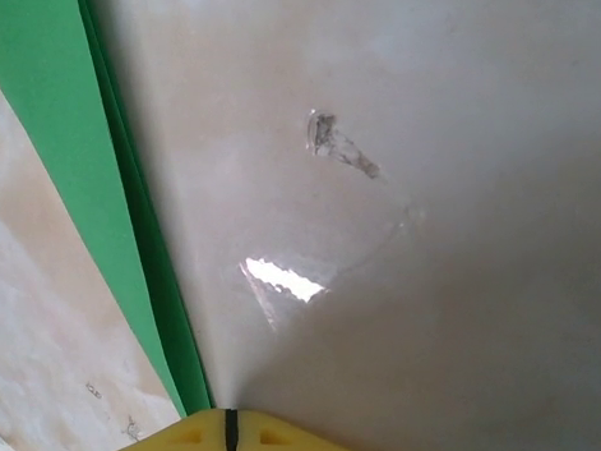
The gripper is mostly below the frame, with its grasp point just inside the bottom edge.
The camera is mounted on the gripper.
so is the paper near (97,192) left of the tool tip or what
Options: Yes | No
Yes

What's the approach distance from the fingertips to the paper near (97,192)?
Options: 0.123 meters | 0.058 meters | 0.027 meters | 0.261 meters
0.027 meters

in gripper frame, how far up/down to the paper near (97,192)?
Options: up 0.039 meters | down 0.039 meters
up 0.039 meters

